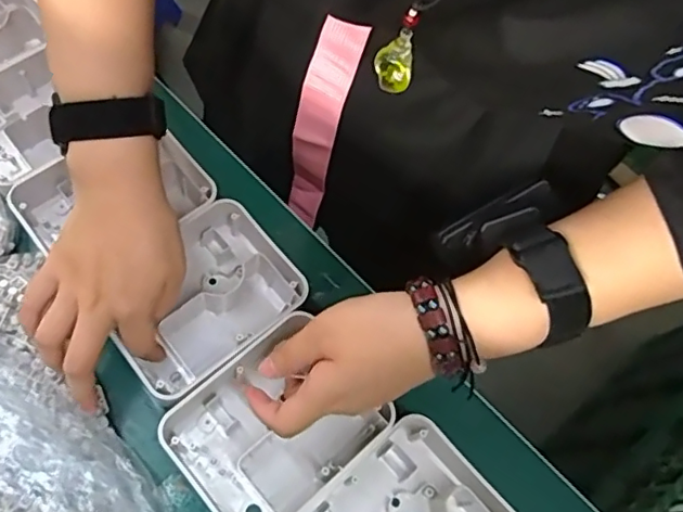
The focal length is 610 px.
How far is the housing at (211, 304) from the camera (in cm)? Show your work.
Opposite edges: (127, 358), (276, 244)
True size ≈ 13.4 cm
Size in the image = √((276 − 127)² + (358 − 244)²) = 188 px
Distance from the camera = focal length × true size / size in the image = 610 × 13.4 / 188 = 43.5 cm
